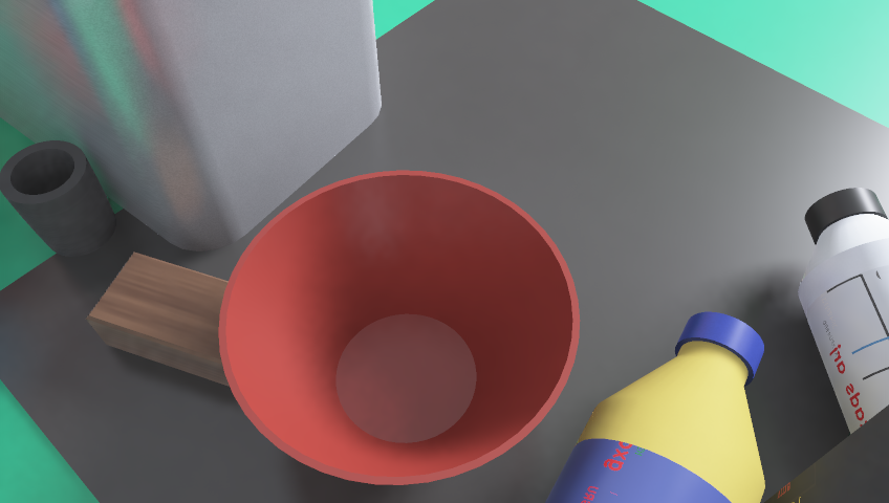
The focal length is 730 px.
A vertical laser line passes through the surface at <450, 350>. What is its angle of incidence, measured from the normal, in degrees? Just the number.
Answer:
0
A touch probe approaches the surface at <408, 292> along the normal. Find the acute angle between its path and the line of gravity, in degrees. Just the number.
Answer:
59
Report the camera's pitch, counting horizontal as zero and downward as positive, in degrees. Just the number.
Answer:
55
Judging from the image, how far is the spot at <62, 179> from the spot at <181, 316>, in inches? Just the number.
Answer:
4
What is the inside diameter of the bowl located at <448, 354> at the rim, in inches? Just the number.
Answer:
5
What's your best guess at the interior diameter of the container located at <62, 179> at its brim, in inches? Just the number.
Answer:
1
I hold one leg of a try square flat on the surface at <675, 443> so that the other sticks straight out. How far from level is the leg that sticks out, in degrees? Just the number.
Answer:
85
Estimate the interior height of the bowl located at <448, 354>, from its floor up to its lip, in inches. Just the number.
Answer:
2
